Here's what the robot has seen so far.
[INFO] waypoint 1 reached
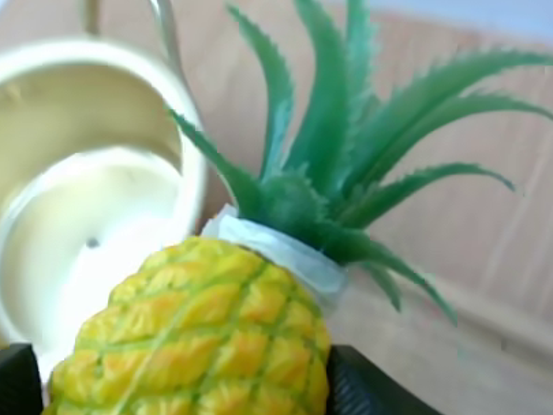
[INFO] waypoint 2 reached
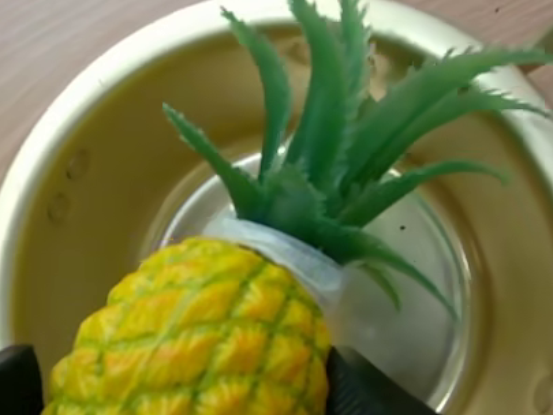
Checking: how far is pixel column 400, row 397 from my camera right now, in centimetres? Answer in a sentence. Pixel column 400, row 397 has a depth from the camera of 8.8 centimetres.
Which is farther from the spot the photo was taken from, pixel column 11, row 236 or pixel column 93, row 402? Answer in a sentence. Seen from the camera, of pixel column 11, row 236 and pixel column 93, row 402 the further one is pixel column 11, row 236.
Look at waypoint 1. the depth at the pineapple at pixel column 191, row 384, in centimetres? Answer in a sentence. The range from the camera to the pineapple at pixel column 191, row 384 is 8.6 centimetres.
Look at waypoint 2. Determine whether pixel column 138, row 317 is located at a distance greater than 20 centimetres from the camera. Nope
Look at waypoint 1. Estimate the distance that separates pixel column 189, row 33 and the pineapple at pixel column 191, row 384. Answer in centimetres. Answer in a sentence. A string stretched from pixel column 189, row 33 to the pineapple at pixel column 191, row 384 would measure 28.7 centimetres.
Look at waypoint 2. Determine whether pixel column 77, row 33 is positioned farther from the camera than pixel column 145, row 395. Yep
